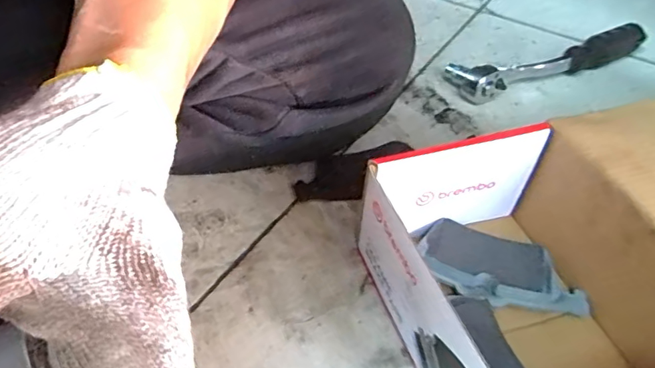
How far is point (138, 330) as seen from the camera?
0.367 ft

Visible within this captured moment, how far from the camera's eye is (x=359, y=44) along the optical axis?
0.309 metres

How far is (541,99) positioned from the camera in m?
0.479

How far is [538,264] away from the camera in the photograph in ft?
1.051

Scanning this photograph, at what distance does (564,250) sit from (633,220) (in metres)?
0.062

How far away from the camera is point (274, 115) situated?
0.302m

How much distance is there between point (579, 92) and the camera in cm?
49.1

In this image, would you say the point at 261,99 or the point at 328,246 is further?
the point at 328,246

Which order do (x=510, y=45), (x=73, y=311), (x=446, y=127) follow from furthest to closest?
1. (x=510, y=45)
2. (x=446, y=127)
3. (x=73, y=311)

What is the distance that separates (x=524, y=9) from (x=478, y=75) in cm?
19.4

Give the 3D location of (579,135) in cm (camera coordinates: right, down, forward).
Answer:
(14.9, -2.9, 31.2)

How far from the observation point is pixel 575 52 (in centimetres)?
50.3

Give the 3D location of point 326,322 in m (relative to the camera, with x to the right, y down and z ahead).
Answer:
(-0.001, 0.085, 0.308)

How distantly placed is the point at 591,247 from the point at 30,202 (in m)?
0.301

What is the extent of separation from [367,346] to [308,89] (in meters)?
0.158

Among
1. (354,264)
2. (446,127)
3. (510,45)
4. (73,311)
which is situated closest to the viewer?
(73,311)

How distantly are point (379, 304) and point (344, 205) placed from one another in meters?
0.083

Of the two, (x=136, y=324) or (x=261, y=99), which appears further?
(x=261, y=99)

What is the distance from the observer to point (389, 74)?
323mm

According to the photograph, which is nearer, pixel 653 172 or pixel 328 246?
pixel 653 172

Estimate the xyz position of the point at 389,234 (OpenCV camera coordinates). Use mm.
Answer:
(34, 28, 281)

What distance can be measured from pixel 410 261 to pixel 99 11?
7.13 inches

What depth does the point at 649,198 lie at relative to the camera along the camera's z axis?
0.278m
